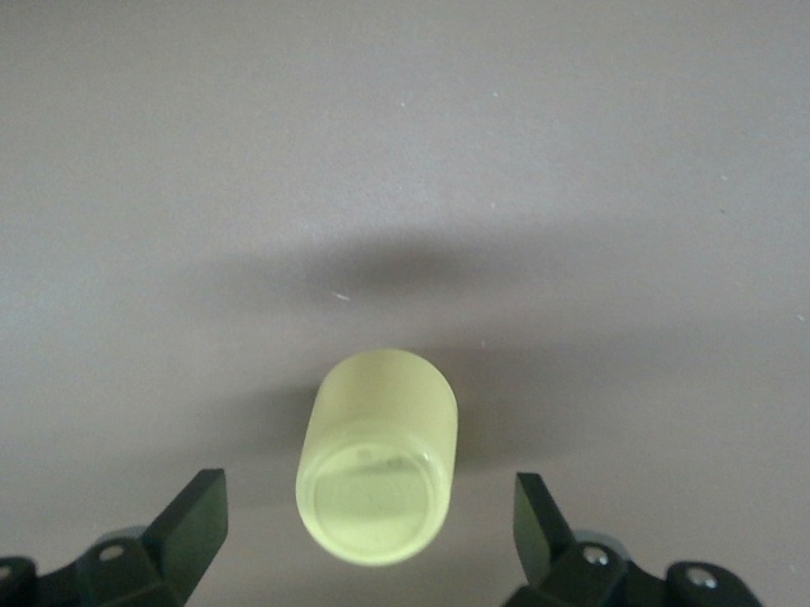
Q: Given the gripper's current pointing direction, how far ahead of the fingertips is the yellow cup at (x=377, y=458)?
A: About 7 mm.
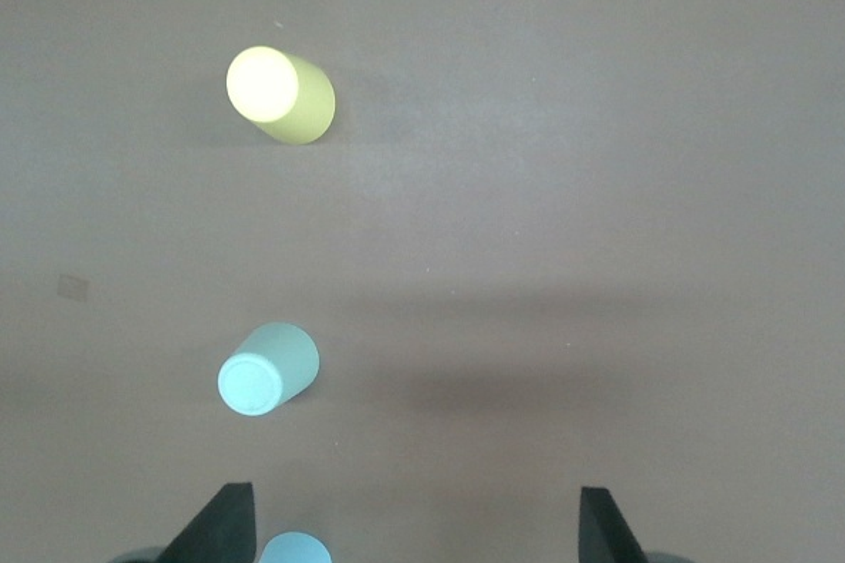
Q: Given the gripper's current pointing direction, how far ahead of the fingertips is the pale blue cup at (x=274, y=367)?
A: About 303 mm.
